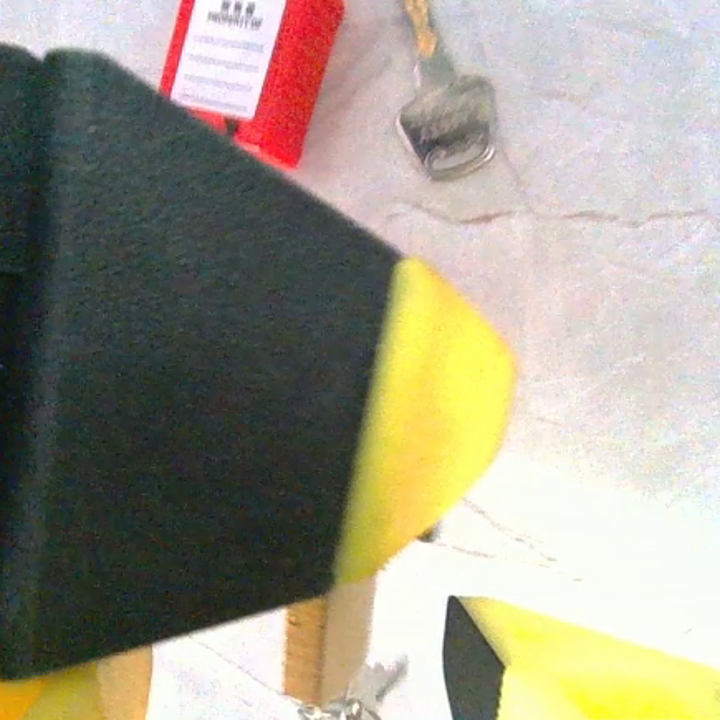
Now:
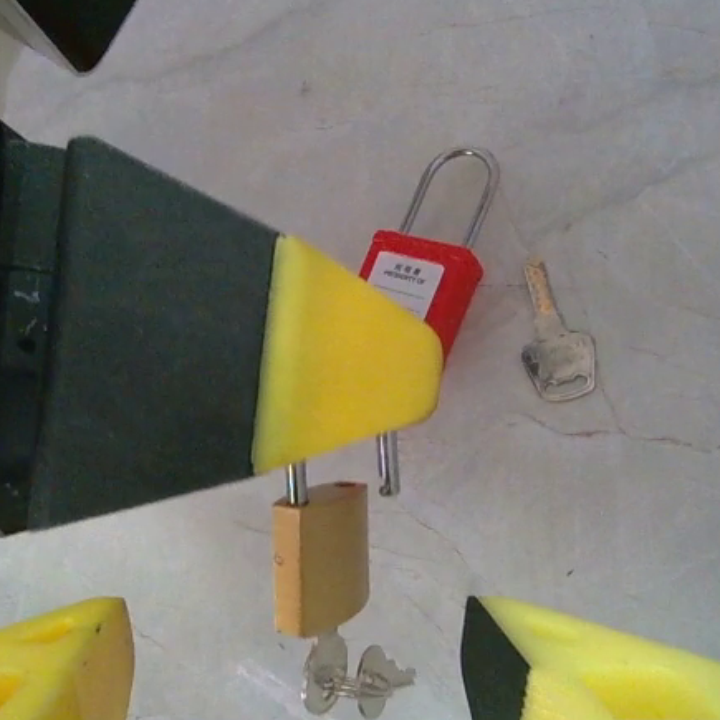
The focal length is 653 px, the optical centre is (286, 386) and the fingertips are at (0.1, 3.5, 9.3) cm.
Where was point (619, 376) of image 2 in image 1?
[526, 134]
